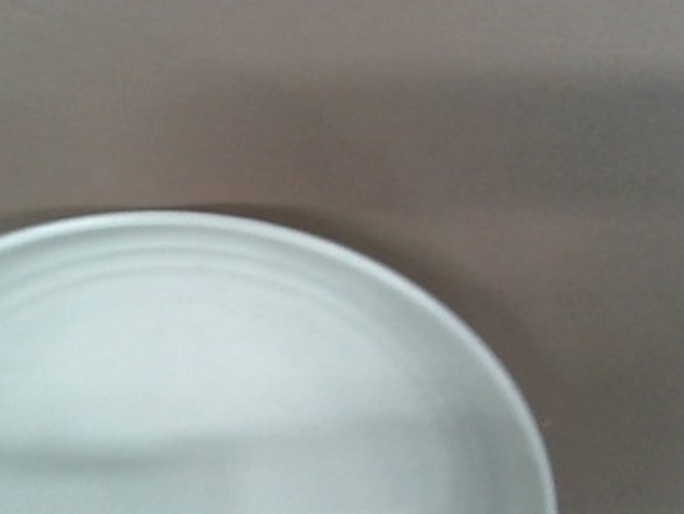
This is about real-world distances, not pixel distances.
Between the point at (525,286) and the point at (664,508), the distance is 89mm.
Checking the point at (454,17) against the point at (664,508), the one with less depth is the point at (454,17).
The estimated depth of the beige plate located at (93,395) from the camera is 206mm.
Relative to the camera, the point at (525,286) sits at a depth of 214mm.
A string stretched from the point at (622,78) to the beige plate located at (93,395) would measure 154mm.
